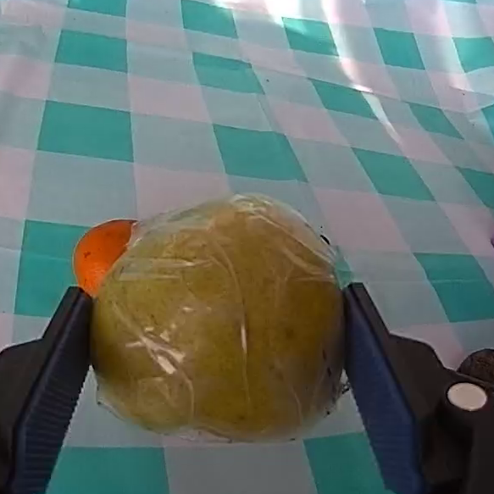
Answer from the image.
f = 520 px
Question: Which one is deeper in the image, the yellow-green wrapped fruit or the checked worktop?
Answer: I'd go with the checked worktop.

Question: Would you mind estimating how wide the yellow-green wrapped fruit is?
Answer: 5.4 cm or so.

